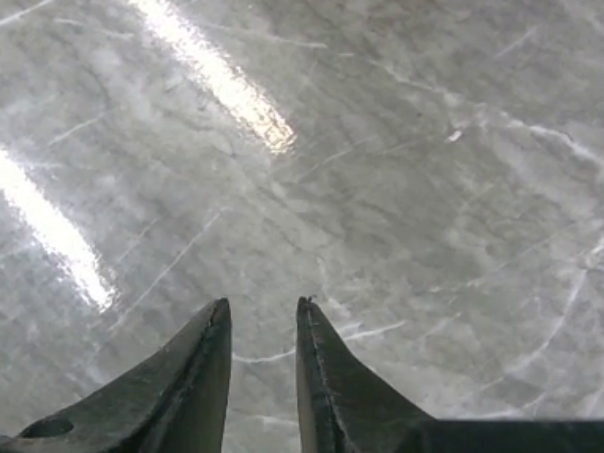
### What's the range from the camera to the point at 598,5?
33 centimeters

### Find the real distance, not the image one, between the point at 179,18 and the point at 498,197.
20 centimeters

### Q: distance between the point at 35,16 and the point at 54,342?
18 centimeters

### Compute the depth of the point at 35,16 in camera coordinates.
34 centimeters

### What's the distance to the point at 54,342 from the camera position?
32 centimeters

